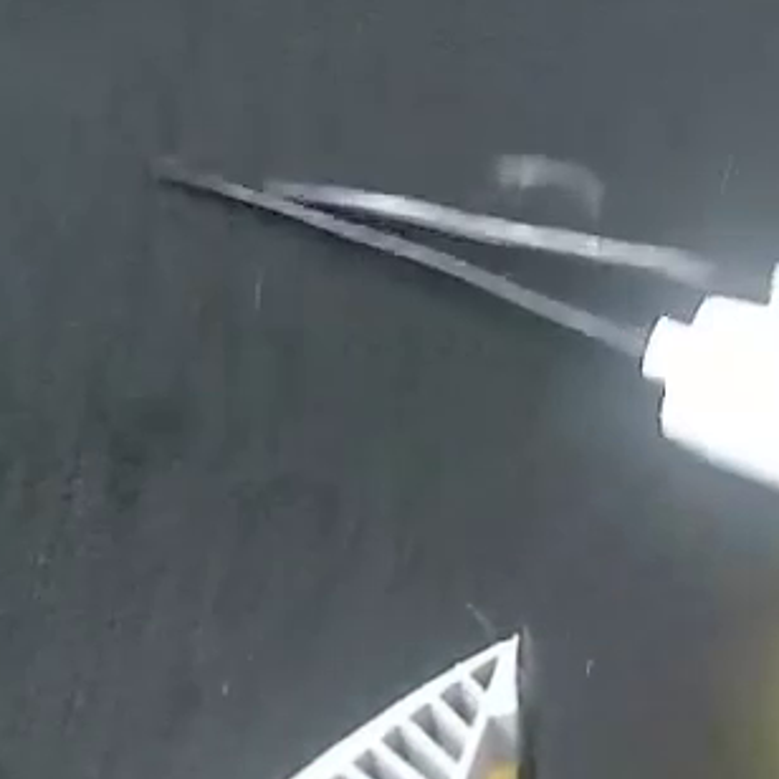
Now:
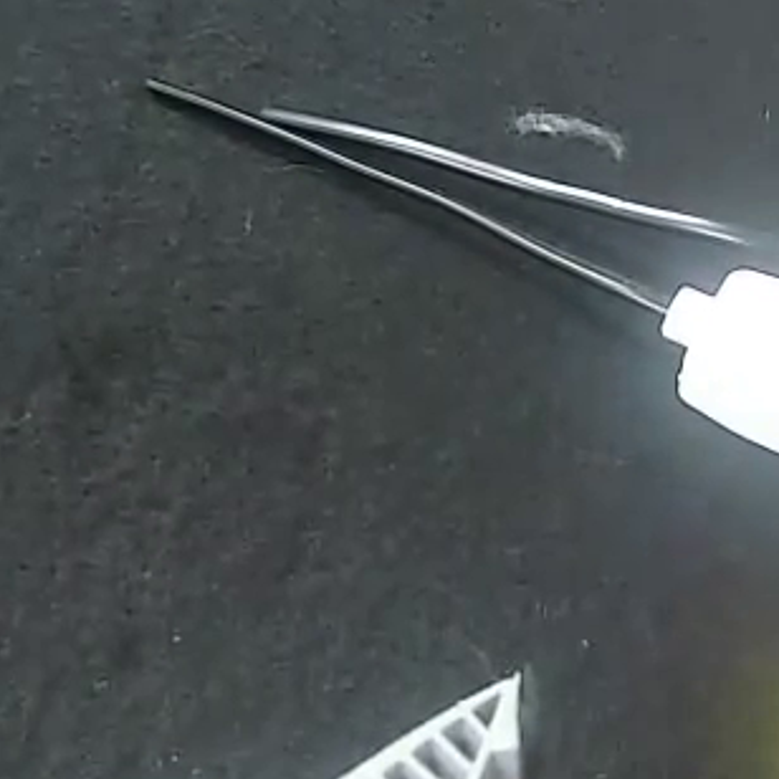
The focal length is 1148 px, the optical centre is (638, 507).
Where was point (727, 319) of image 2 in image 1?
[703, 344]
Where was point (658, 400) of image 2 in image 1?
[643, 436]
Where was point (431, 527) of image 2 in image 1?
[447, 561]
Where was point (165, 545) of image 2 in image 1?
[210, 595]
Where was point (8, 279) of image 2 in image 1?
[49, 361]
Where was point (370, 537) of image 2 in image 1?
[393, 574]
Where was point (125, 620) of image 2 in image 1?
[180, 666]
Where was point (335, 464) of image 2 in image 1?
[356, 509]
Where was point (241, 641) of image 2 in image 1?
[285, 677]
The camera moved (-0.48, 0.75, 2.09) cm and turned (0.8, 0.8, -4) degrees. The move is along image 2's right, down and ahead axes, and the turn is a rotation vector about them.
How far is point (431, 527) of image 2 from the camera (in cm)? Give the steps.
In image 1: (447, 561)
Lens distortion: small
Corrected for the turn = (447, 561) rotated by (-0.8, -0.8, 4) degrees = (426, 563)
Parallax in y = 563 − 527 = 36 px
Pixels from centre = 563 − 507 = 56 px
Depth = (focal length × move down − pixels from centre × move ahead) ÷ parallax = (1148 × 0.75 − 56 × 2.09) ÷ 36 = (861 − 117.04) ÷ 36 = 743.96 ÷ 36 = 20.7 cm
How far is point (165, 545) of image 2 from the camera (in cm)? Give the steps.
In image 1: (210, 595)
Lens distortion: small
Corrected for the turn = (210, 595) rotated by (-0.8, -0.8, 4) degrees = (186, 581)
Parallax in y = 581 − 545 = 36 px
Pixels from centre = 581 − 507 = 74 px
Depth = (focal length × move down − pixels from centre × move ahead) ÷ parallax = (1148 × 0.75 − 74 × 2.09) ÷ 36 = (861 − 154.66) ÷ 36 = 706.34 ÷ 36 = 19.6 cm
